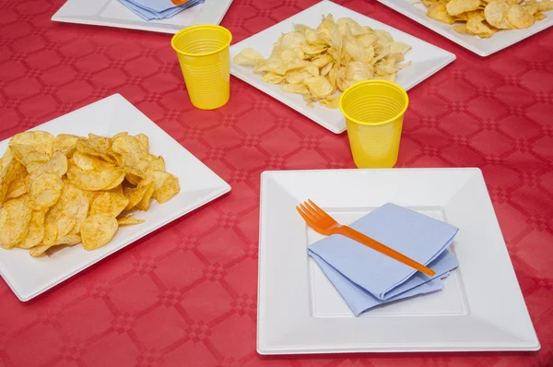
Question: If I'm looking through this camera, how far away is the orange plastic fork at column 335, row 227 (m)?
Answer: About 0.951m.

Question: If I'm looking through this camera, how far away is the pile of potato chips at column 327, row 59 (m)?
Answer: About 1.131m.

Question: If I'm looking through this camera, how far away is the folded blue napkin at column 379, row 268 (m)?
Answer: About 0.884m.

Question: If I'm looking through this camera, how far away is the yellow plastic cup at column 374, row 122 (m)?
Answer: About 1.053m.

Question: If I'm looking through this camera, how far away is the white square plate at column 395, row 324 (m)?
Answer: About 0.860m.

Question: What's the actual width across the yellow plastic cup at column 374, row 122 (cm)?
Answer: About 6.4cm.

